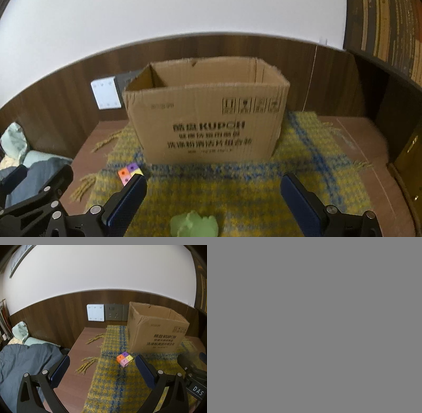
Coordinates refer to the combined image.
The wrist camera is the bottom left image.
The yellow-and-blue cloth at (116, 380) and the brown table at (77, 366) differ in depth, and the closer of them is the yellow-and-blue cloth.
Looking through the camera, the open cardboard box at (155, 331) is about 20.6 centimeters away.
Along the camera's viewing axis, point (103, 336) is 38.5 centimeters out.
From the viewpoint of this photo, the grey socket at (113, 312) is 37.6 centimeters away.
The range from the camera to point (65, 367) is 8.7 centimeters.
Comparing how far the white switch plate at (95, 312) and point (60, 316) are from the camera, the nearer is the white switch plate at (95, 312).
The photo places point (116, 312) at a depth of 37.4 centimeters.
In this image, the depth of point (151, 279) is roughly 27.5 centimeters.
